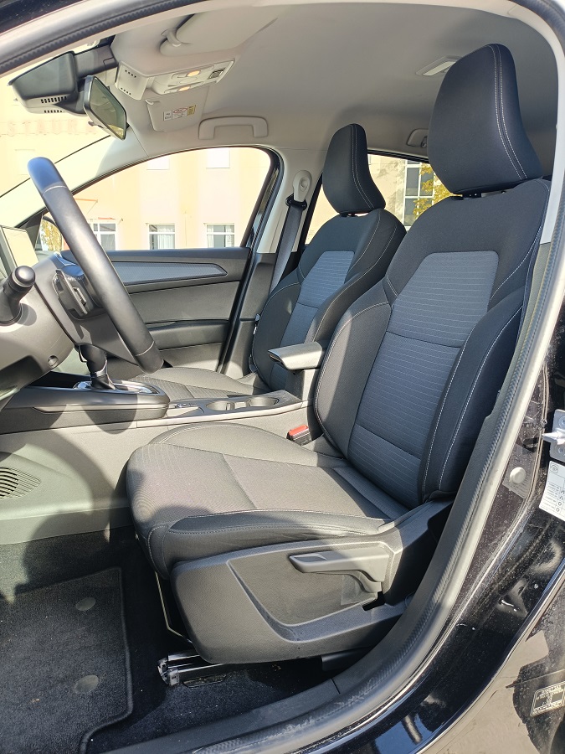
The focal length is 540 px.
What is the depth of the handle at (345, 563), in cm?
81.1
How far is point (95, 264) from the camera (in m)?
0.815
